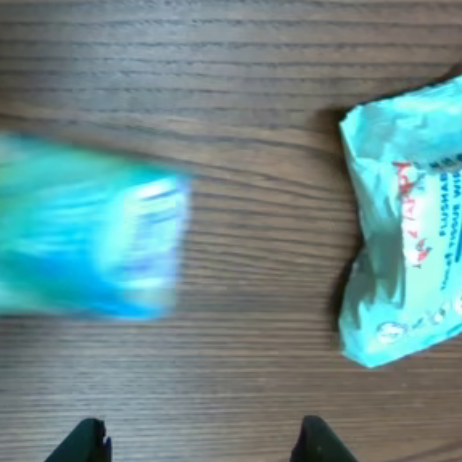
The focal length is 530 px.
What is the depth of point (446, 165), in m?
0.200
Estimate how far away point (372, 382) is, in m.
0.274
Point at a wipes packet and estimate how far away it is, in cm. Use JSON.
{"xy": [430, 139], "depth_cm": 20.6}
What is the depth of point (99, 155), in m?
0.202
